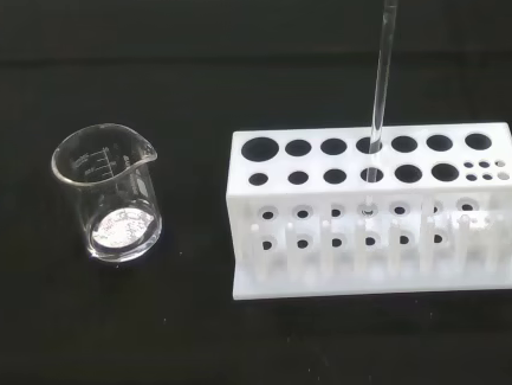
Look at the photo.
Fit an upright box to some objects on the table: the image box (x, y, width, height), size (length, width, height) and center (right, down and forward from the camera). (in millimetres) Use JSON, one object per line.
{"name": "clear glass beaker", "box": [51, 123, 111, 140], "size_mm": [69, 68, 93], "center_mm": [-116, -1, 623]}

